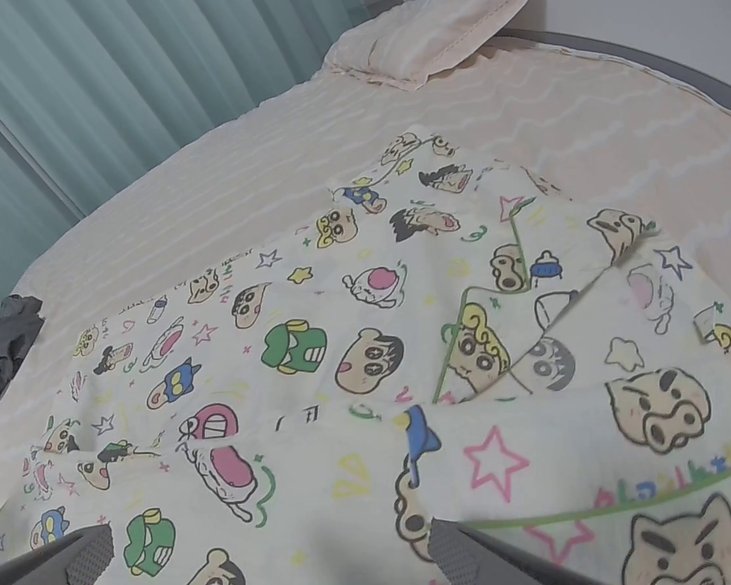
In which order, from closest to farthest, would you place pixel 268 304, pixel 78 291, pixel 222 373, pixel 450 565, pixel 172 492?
pixel 450 565 → pixel 172 492 → pixel 222 373 → pixel 268 304 → pixel 78 291

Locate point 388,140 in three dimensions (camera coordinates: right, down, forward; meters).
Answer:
(0.038, -0.203, 0.460)

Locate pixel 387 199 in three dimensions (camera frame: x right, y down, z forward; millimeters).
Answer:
(22, -88, 330)

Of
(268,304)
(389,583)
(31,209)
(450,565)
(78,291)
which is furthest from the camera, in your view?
(31,209)

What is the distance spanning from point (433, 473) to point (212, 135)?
1249 mm

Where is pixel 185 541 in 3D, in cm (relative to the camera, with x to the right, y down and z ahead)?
(-9.3, 13.8, 13.5)

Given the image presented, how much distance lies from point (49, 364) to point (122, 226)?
478 mm

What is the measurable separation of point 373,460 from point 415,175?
273 mm

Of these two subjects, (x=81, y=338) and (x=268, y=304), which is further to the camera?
(x=81, y=338)

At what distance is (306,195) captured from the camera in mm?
415

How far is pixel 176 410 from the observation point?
8.67 inches

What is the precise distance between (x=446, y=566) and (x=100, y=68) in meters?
1.792

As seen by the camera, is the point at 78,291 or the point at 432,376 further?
the point at 78,291

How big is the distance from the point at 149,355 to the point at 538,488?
1.089 ft

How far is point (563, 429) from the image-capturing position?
129 mm

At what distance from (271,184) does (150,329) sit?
27.8 cm

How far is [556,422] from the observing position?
132mm

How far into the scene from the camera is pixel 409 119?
0.494 metres

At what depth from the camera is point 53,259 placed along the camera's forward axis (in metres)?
0.884

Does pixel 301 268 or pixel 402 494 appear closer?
pixel 402 494

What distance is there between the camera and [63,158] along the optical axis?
3.753 ft

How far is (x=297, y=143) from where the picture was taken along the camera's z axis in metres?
0.595

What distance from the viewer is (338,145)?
0.508 m
